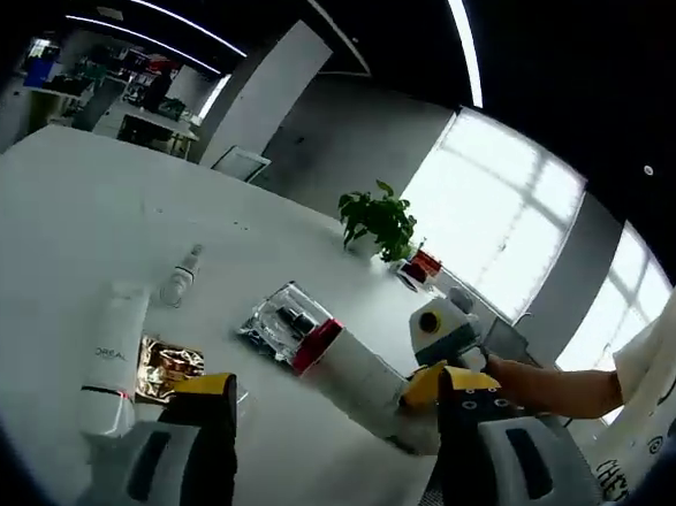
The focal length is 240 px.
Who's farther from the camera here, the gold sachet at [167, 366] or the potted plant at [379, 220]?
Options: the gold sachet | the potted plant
the potted plant
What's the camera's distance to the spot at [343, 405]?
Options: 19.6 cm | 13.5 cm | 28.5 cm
13.5 cm
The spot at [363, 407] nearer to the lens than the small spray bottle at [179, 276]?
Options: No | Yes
Yes
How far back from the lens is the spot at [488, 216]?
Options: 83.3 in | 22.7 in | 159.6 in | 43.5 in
83.3 in
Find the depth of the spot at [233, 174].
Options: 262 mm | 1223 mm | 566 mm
1223 mm
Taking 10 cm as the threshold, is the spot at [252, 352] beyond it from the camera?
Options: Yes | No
Yes
